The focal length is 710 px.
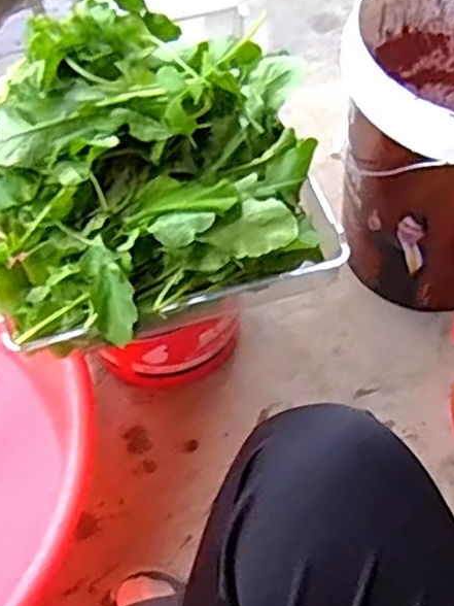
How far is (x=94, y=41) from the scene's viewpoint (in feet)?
2.208

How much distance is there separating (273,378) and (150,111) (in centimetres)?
48.2

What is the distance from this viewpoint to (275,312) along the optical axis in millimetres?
1079

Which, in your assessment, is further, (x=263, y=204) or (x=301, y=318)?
(x=301, y=318)

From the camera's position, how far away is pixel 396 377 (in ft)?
3.402

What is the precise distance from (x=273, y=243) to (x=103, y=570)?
0.487 metres

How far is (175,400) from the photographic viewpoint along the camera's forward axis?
3.358 ft

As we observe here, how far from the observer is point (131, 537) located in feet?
2.954

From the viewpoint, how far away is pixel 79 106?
664mm

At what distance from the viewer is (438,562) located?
473mm

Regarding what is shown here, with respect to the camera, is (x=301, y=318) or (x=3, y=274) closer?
(x=3, y=274)

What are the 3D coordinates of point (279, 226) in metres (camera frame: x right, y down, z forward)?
(0.053, -0.073, 0.703)

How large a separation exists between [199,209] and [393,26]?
496 millimetres

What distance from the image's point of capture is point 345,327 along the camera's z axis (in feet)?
3.550

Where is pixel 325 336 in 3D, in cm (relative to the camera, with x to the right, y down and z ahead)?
(15.3, 5.3, 107.8)

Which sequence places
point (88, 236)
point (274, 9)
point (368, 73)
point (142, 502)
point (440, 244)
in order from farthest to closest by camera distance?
point (274, 9) > point (440, 244) > point (142, 502) > point (368, 73) > point (88, 236)

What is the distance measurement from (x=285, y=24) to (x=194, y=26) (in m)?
0.639

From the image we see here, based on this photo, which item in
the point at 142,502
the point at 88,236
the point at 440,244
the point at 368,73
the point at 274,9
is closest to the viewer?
the point at 88,236

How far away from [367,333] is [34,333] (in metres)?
0.571

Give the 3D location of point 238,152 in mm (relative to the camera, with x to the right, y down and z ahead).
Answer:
(14, -155, 760)

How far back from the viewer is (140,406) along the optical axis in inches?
39.90

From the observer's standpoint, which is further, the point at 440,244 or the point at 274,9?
the point at 274,9

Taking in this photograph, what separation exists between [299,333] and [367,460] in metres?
0.585
